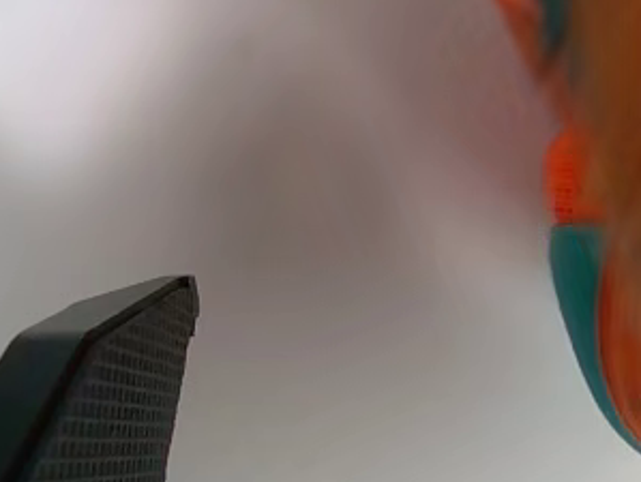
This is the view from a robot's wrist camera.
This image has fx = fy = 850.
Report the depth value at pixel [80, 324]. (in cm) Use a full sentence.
Pixel [80, 324] has a depth from the camera of 8.2 centimetres.
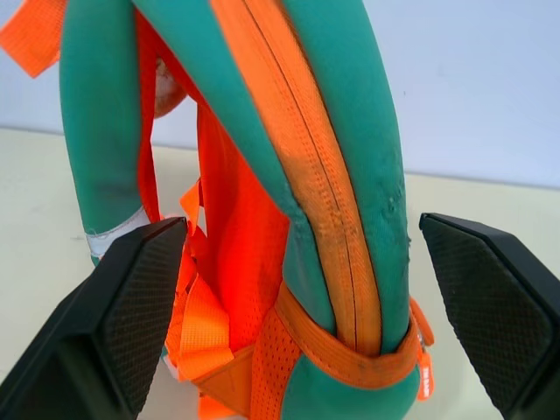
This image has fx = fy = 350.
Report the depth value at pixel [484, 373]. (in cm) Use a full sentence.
Pixel [484, 373] has a depth from the camera of 7.4 centimetres.
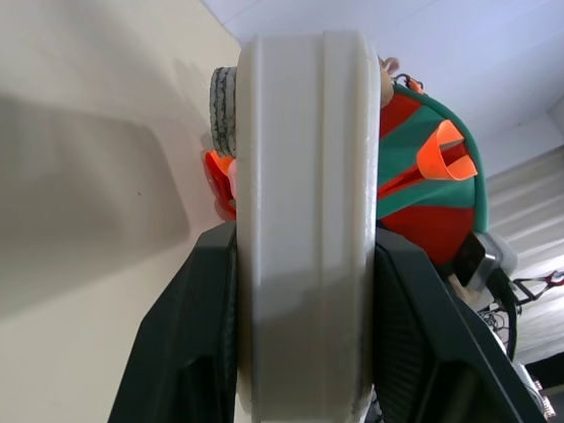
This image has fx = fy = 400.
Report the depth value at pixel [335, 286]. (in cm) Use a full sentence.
Pixel [335, 286] has a depth from the camera of 7.5 centimetres.
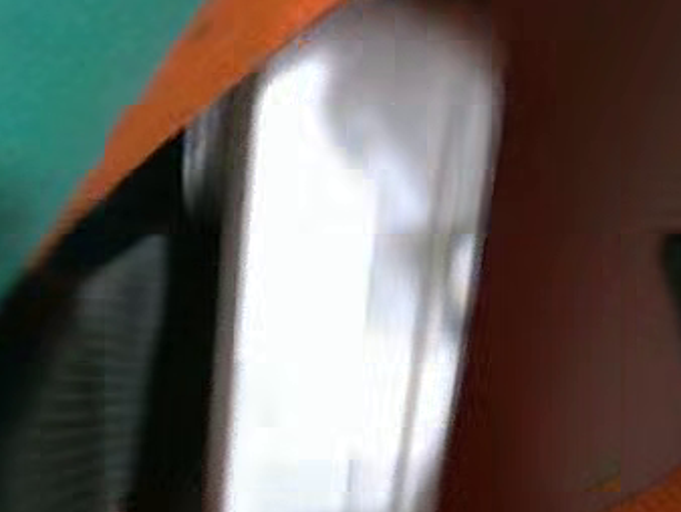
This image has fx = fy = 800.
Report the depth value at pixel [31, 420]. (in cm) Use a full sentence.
Pixel [31, 420] has a depth from the camera of 6.2 centimetres.
